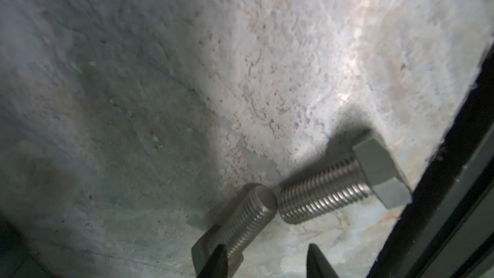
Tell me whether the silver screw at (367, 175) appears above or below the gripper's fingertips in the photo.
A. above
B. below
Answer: A.
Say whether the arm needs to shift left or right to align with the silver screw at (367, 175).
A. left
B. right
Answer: B.
